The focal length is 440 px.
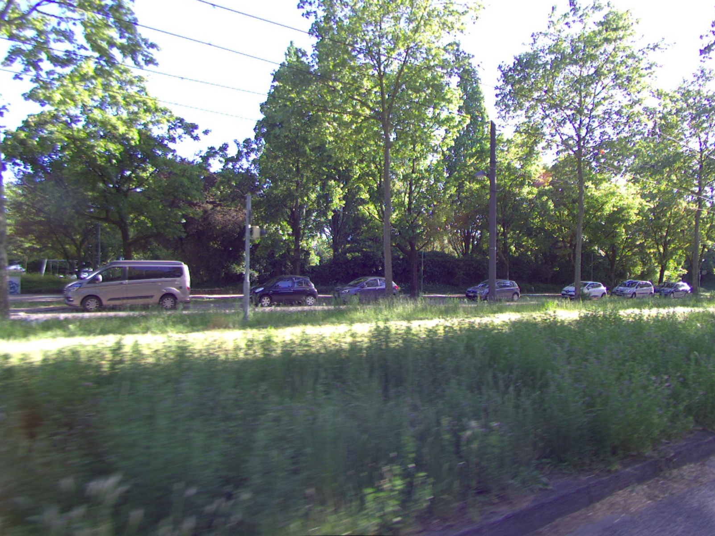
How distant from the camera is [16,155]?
19.1m

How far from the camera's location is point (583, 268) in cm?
5102

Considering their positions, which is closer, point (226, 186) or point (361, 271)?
point (226, 186)

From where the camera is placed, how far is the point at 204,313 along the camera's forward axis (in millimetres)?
11913

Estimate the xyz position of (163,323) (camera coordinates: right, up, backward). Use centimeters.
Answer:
(-472, -129, -1063)

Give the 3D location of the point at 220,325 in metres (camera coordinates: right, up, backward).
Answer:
(-3.39, -1.38, -10.82)

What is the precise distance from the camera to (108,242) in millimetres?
64744

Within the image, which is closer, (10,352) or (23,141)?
(10,352)

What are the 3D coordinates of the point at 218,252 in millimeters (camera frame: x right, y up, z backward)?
(-12417, 1324, -39165)

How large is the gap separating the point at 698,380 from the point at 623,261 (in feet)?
194

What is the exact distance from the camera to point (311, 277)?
35.3 meters

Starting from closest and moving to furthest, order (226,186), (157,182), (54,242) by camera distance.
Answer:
(157,182) → (226,186) → (54,242)

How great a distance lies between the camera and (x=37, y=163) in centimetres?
1855

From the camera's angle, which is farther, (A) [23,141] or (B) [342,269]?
(B) [342,269]

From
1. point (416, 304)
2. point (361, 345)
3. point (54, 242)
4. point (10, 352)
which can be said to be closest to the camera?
point (361, 345)

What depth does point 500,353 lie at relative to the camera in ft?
16.7

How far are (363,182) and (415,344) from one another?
85.9ft

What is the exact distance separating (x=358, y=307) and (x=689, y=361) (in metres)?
10.1

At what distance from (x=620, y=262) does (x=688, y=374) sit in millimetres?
57665

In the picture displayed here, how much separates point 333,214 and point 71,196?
71.3ft

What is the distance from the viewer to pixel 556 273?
52.5m

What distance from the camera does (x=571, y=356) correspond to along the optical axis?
4.58 m

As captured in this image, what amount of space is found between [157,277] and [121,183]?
5.72 m
